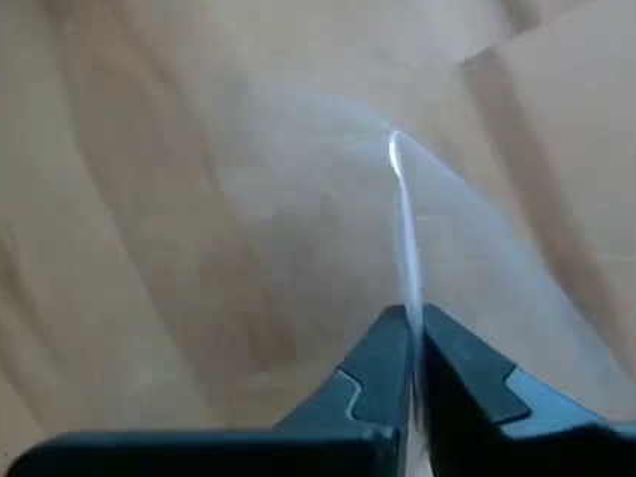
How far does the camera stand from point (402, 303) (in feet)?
0.378

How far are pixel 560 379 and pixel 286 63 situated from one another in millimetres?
99

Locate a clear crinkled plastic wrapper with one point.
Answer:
(490, 261)

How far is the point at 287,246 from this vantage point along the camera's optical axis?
11.8cm

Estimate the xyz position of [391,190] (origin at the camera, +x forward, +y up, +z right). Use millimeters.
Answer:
(114, 11, 18)

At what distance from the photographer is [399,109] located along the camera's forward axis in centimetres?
11.3

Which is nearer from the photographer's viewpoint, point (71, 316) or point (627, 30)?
point (627, 30)

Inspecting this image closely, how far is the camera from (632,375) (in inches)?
4.25

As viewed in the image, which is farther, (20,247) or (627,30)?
(20,247)

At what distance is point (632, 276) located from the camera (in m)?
0.107

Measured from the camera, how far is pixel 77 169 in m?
0.125

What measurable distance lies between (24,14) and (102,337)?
0.080 meters

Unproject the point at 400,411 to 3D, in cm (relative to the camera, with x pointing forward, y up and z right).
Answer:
(6.2, -2.2, 1.1)

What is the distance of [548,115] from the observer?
10.8 centimetres

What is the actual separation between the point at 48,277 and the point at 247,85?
0.068 m

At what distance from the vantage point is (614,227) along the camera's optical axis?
0.107 meters

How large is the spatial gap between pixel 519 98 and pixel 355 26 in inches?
1.63
